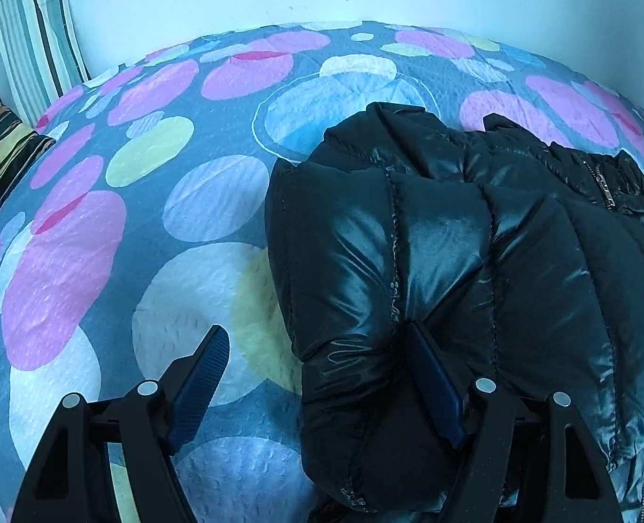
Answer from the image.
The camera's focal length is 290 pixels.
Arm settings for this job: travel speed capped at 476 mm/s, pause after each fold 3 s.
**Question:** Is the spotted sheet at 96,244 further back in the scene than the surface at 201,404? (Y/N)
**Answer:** Y

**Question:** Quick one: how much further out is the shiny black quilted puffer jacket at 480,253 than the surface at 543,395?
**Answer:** ~0.029 m

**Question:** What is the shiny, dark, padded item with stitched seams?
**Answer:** A puffer jacket

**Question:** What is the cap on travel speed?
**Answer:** The travel speed is capped at 476 mm/s.

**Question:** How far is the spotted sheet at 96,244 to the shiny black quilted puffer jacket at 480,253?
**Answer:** ~0.235 m

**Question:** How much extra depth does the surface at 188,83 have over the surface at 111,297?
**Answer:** ~0.156 m

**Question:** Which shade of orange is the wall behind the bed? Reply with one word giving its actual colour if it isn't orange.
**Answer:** White

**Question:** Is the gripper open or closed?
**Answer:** The gripper is open.

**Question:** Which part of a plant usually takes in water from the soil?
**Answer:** The roots

